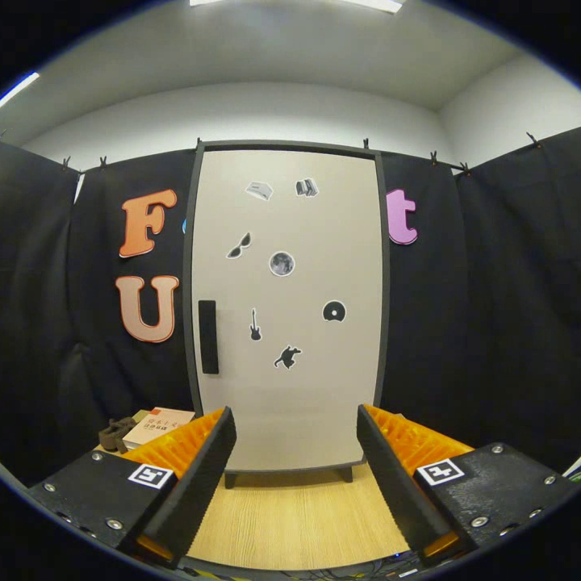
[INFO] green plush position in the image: no green plush in this image
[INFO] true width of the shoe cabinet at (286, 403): 32 centimeters
